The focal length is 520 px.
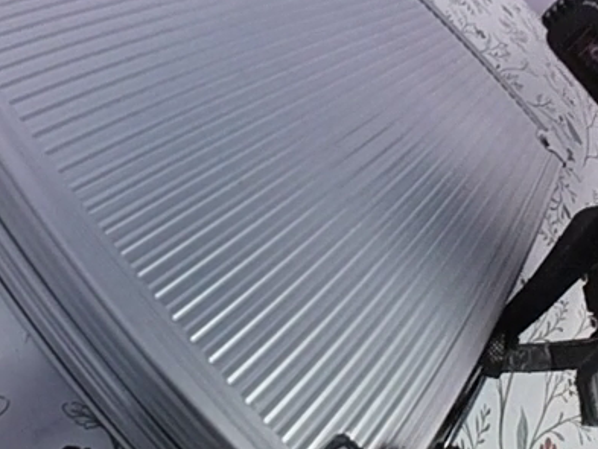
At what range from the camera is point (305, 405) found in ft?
0.301

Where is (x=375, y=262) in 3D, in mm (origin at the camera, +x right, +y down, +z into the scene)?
(18, 9, 119)

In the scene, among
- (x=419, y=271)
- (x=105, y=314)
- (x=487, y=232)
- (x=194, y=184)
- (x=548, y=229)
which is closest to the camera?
(x=105, y=314)

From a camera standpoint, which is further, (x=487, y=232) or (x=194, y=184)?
(x=487, y=232)

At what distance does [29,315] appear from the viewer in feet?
0.400

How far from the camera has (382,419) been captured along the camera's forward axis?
0.099 m

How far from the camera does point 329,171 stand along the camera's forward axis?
126mm

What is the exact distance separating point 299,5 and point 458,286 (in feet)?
0.330

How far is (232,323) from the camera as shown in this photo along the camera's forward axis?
0.304 ft

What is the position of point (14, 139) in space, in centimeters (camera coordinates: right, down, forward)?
(-5.4, -1.6, 8.7)

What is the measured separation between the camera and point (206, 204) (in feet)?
0.337

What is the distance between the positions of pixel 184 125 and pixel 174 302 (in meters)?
0.041

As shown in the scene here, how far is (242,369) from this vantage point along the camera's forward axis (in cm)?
8.9

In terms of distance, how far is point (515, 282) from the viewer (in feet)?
0.478

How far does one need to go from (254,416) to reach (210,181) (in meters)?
0.048

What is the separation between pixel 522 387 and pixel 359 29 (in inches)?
6.72

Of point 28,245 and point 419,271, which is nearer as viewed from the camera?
point 28,245

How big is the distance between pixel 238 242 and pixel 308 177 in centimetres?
2.8

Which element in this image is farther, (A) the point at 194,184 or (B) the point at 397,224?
(B) the point at 397,224

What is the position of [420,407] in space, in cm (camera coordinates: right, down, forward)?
(2.6, 3.9, 10.5)

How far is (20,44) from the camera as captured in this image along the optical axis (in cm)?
9.8

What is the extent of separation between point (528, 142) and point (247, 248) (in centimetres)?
14.6

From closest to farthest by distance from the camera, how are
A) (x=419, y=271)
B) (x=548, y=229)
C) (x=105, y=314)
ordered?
(x=105, y=314) → (x=419, y=271) → (x=548, y=229)
